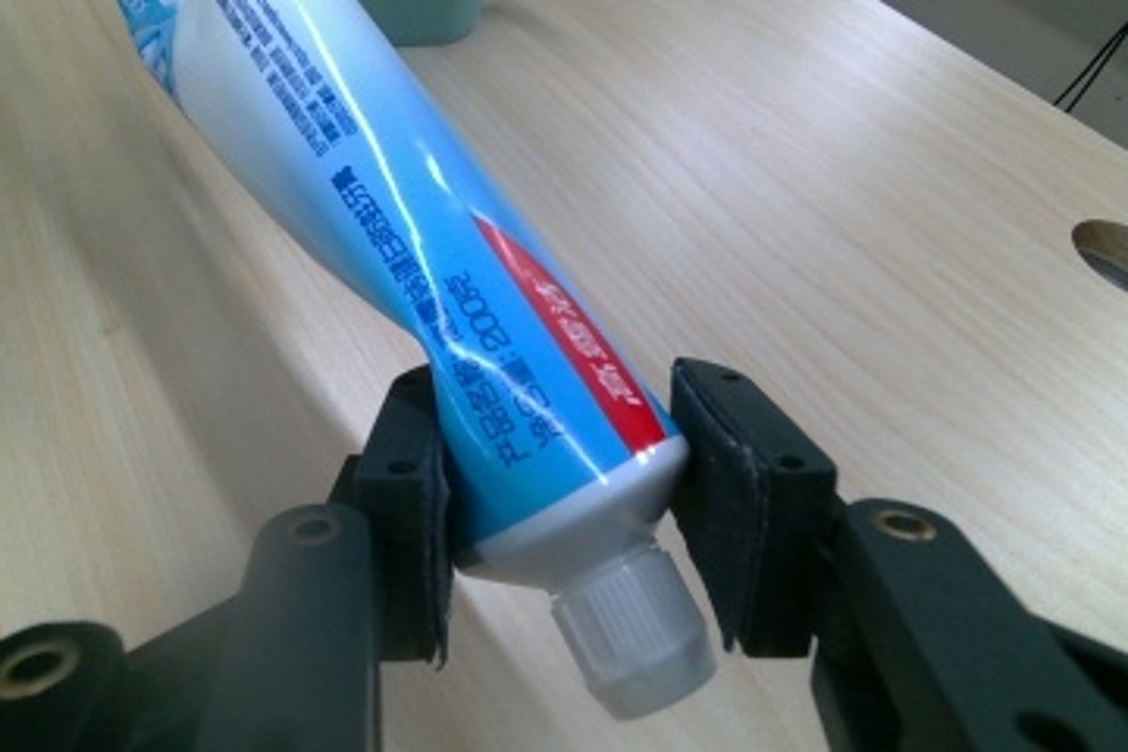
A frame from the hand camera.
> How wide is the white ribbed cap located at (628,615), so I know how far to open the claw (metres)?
0.016 m.
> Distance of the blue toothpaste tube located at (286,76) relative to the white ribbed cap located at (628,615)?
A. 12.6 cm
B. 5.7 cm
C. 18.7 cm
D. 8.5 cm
D. 8.5 cm
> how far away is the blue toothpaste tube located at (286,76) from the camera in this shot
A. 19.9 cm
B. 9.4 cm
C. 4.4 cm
B. 9.4 cm
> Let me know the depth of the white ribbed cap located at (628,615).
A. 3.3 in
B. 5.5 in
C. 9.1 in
A. 3.3 in
